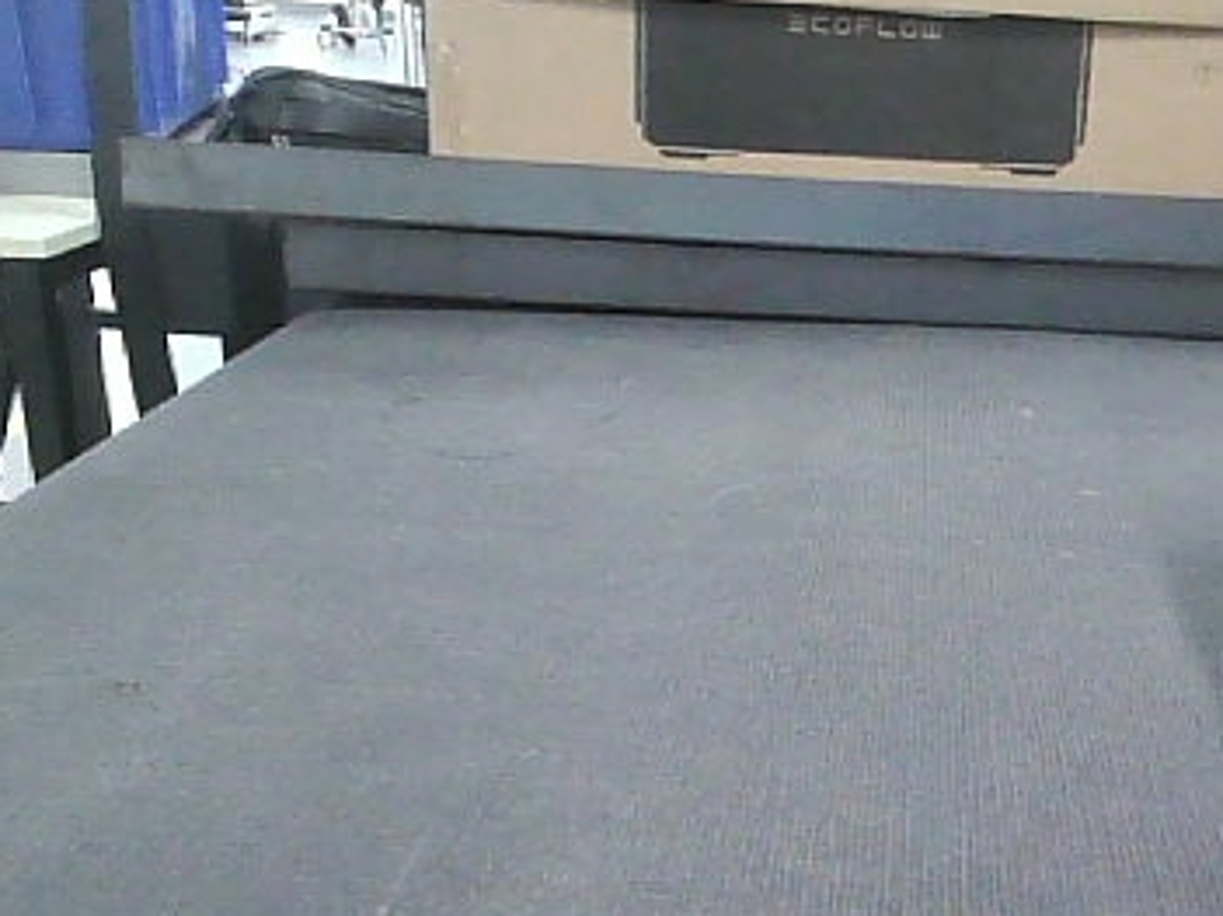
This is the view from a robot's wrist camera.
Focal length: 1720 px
Query: Find the true width of the black label near column 869, row 29.
Result: 7.2 centimeters
Query: What is the maximum extent of the black label near column 869, row 29?
Result: 23.6 centimeters
Query: Where along the depth axis is the blue bin near column 50, row 43, counting from the camera?
Result: 132.0 centimeters
